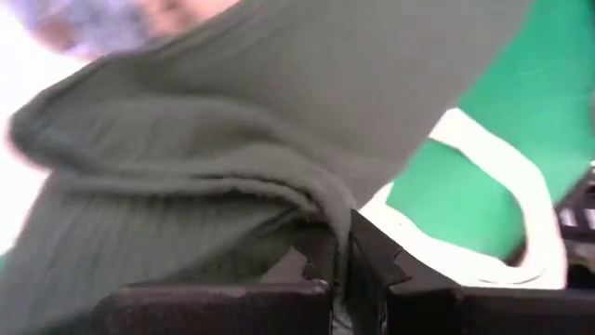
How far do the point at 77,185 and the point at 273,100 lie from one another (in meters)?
0.124

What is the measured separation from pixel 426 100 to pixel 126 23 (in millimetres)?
238

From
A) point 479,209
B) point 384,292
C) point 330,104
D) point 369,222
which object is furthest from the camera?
point 479,209

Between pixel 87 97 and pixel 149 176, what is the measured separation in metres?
0.055

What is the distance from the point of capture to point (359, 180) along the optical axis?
0.766 feet

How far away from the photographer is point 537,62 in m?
0.366

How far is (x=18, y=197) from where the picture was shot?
16.4 centimetres

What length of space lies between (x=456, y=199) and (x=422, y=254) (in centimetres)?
7.3

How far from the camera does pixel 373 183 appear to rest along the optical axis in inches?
9.54

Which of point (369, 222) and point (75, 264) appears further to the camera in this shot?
point (75, 264)

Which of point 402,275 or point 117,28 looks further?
point 117,28

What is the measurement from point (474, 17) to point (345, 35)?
0.542ft

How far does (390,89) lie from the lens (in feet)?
0.815

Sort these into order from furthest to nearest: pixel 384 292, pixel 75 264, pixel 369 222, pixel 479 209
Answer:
pixel 479 209, pixel 75 264, pixel 369 222, pixel 384 292

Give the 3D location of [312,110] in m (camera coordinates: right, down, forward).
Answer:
(0.009, -0.043, 0.215)

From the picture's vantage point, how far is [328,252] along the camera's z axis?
7.2cm

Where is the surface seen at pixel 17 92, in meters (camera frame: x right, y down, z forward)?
(-0.157, -0.043, 0.165)

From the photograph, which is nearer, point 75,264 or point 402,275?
point 402,275

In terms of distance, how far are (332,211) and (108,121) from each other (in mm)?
137

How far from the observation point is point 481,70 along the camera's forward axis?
315 millimetres

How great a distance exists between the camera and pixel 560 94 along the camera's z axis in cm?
38.6

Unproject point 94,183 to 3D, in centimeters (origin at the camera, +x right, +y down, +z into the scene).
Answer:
(-10.9, 0.7, 15.8)

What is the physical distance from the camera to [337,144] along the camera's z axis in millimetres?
228
